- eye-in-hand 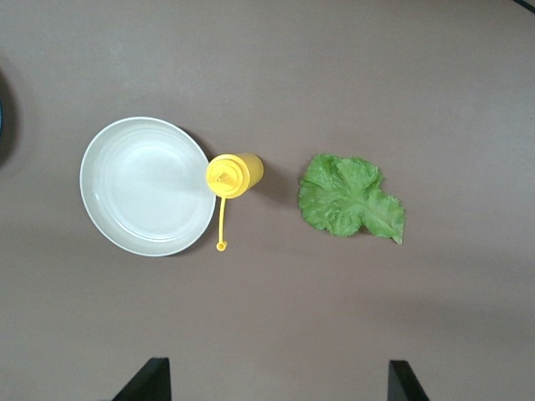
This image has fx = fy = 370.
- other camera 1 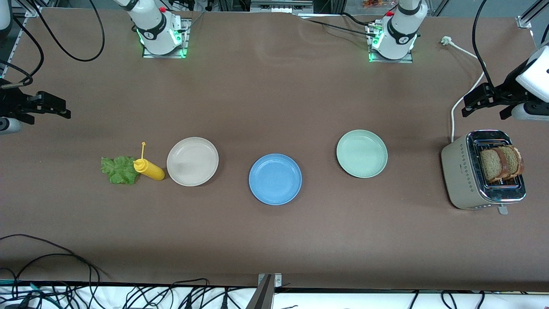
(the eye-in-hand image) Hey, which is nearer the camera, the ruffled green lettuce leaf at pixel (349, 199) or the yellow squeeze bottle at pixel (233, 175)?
yellow squeeze bottle
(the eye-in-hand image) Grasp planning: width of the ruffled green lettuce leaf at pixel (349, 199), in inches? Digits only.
5.7
